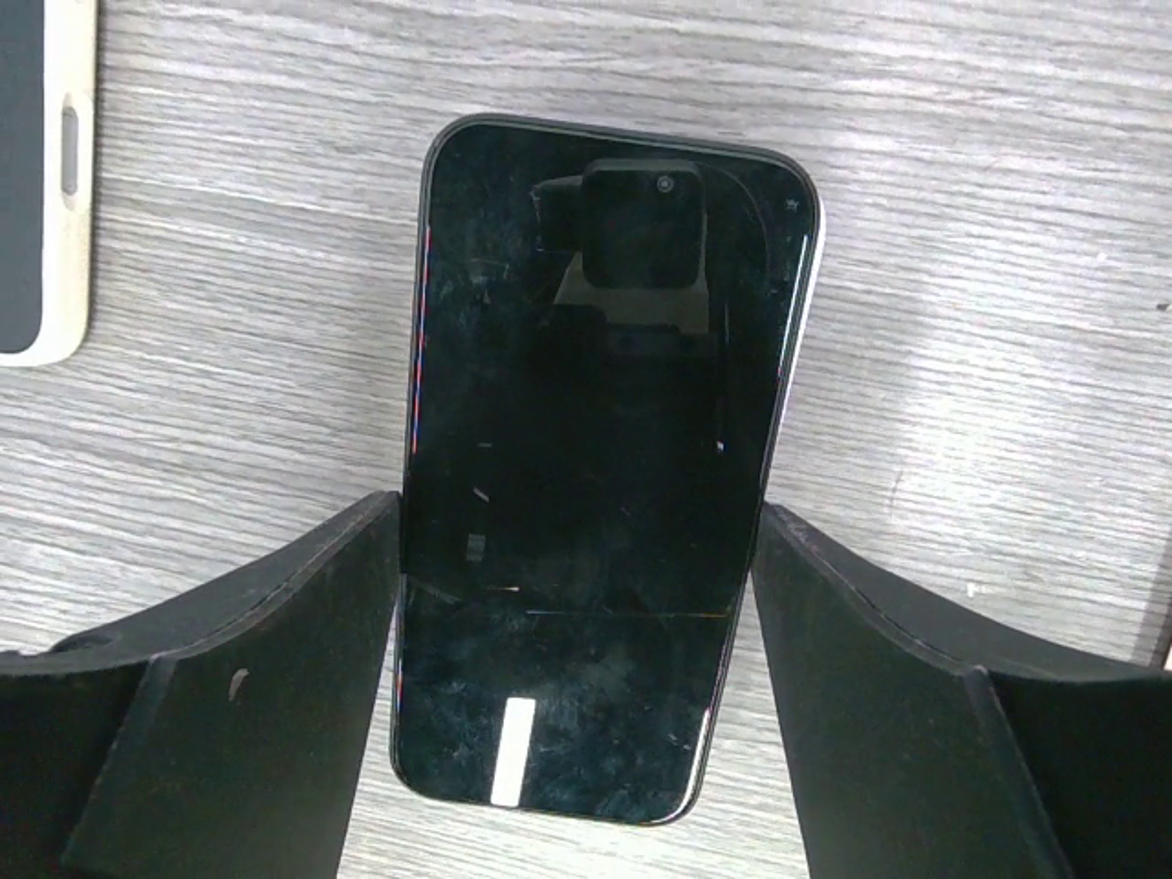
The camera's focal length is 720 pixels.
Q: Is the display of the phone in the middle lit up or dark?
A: Dark
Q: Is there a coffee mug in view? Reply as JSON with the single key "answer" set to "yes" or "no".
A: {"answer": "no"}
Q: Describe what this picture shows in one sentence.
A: A black phone with a glossy, reflective surface sits between two dark gripper fingers over a grey wood-grain surface, with part of a cream-edged object at the upper left.
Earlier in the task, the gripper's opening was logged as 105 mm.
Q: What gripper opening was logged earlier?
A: 105 mm
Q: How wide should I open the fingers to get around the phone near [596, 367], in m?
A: 0.071 metres.
